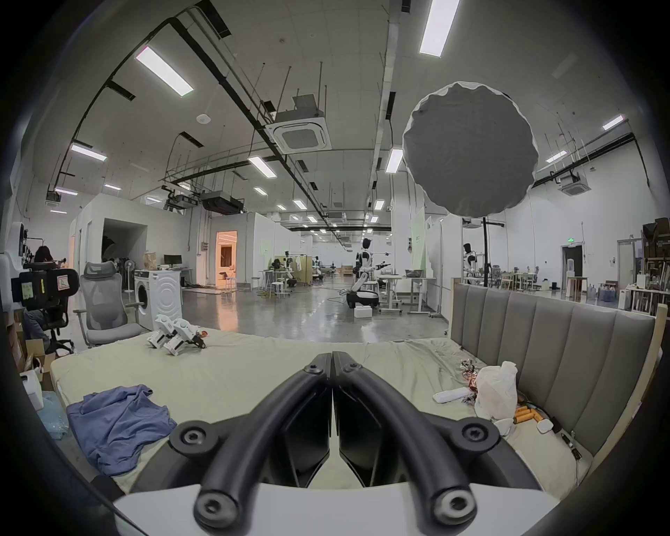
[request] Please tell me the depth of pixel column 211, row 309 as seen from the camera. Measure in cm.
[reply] 382.7 cm.
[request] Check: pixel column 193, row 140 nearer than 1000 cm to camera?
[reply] yes
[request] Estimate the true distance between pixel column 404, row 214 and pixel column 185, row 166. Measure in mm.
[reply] Around 8640 mm.
